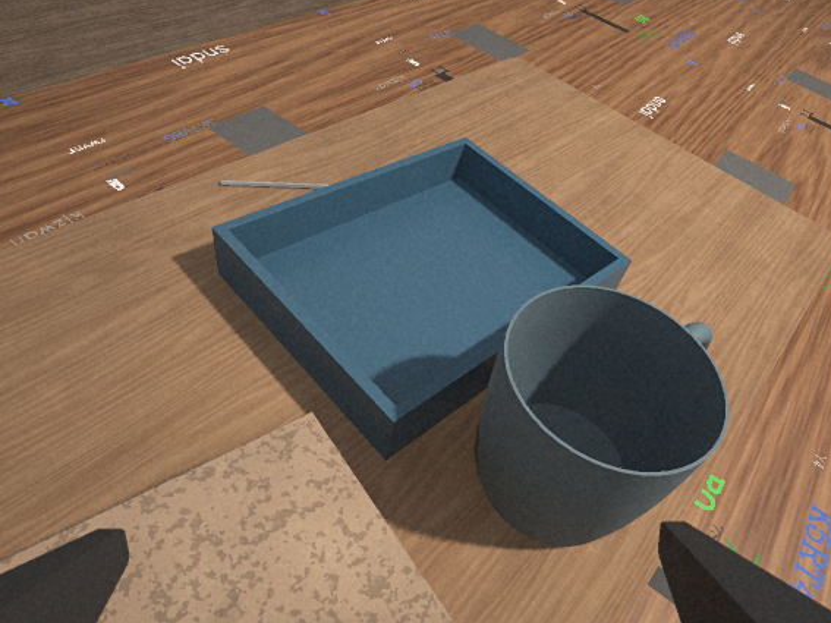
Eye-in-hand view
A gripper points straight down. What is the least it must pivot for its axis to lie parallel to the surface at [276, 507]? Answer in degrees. 90°
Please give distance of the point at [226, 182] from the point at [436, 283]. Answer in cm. 14 cm
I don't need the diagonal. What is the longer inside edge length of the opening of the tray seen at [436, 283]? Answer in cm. 16 cm
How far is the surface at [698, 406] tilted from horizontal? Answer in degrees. 89°
